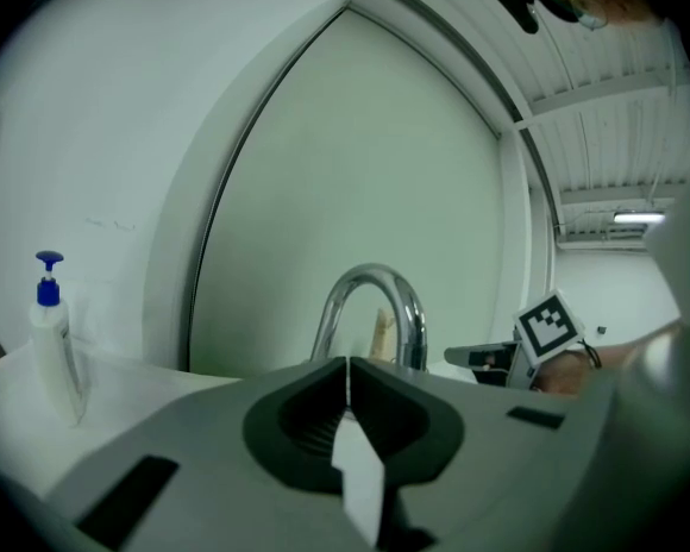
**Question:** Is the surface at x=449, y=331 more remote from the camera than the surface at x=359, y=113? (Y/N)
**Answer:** Y

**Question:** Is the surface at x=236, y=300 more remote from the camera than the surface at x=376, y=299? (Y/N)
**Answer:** N

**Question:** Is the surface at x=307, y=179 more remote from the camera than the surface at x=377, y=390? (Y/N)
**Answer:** Y

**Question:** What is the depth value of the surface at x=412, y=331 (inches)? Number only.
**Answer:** 4.7

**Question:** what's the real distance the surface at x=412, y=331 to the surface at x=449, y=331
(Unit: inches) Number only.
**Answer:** 29.9

